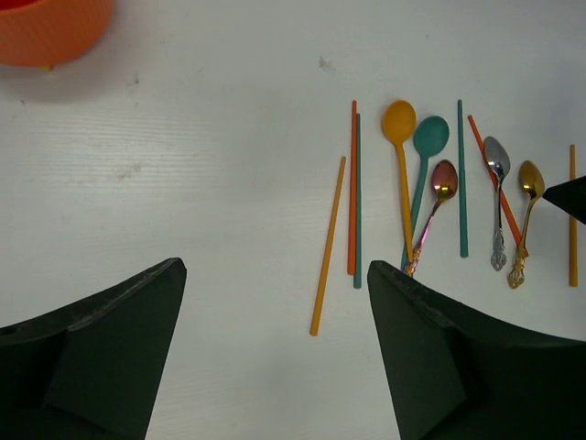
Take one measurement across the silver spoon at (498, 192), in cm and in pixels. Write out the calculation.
Real size: about 15.4 cm
Endpoints: (496, 139), (503, 266)
Apparent size = sqrt((503 - 496)^2 + (266 - 139)^2) = 127 px
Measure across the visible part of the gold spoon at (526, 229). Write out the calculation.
Real size: about 15.0 cm
Endpoints: (520, 284), (534, 164)
Apparent size = sqrt((534 - 520)^2 + (284 - 164)^2) = 121 px
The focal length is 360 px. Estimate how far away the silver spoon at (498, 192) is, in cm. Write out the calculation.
Depth = focal length * real size / apparent size = 360 * 15.4 / 127 = 43.7 cm
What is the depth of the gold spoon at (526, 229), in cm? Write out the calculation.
Depth = focal length * real size / apparent size = 360 * 15.0 / 121 = 44.6 cm
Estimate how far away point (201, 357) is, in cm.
33.2
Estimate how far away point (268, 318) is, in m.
0.351
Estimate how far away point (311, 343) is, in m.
0.360
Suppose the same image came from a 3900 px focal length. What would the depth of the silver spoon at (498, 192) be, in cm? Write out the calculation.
Depth = focal length * real size / apparent size = 3900 * 15.4 / 127 = 472.9 cm
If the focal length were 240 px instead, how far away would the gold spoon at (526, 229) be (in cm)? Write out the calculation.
Depth = focal length * real size / apparent size = 240 * 15.0 / 121 = 29.8 cm
